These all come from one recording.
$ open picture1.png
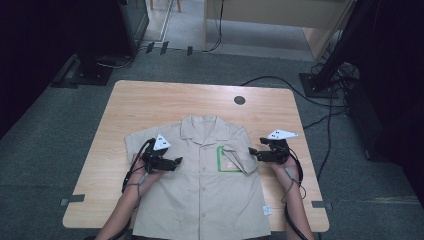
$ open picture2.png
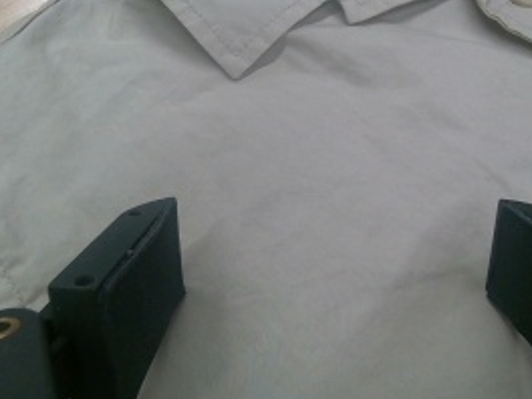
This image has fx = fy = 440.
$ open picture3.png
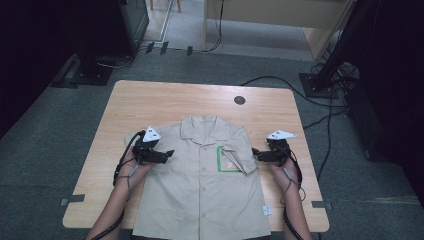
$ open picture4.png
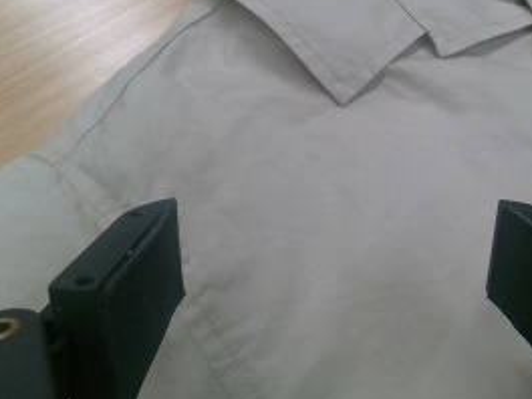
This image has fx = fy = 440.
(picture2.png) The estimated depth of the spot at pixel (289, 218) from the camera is 110 millimeters.
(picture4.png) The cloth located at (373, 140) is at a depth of 143 millimeters.
